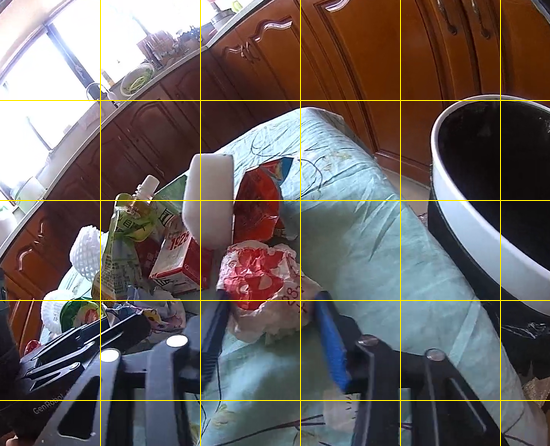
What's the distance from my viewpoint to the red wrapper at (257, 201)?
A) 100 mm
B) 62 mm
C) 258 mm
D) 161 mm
D) 161 mm
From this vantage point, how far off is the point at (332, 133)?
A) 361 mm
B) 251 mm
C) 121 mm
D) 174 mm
B) 251 mm
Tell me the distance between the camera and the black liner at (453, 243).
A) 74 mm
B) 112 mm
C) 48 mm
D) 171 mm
B) 112 mm
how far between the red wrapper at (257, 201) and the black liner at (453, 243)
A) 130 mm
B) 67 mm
A) 130 mm
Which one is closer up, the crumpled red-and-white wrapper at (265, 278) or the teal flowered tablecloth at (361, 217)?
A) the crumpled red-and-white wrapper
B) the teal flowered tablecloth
A) the crumpled red-and-white wrapper
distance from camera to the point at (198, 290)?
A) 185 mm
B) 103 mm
A) 185 mm
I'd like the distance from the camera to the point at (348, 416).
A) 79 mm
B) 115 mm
A) 79 mm
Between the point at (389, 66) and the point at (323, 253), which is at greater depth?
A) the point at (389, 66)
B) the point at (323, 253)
A) the point at (389, 66)
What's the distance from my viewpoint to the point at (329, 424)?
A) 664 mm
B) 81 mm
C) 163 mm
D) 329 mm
B) 81 mm
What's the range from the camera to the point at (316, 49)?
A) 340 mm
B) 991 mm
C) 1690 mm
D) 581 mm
D) 581 mm
